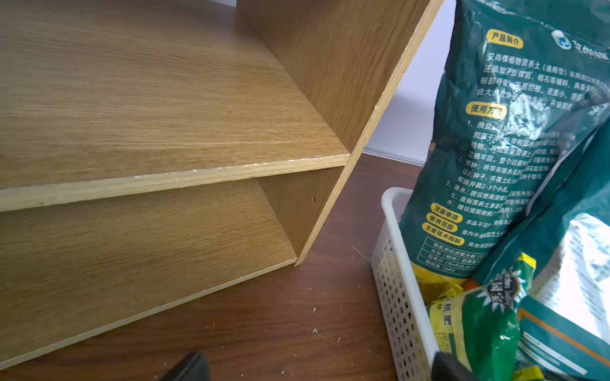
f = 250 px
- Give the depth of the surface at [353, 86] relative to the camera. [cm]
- ~19.5 centimeters
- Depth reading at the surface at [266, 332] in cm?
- ~25.4 centimeters
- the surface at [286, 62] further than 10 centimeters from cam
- yes
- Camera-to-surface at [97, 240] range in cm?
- ~25.0 centimeters
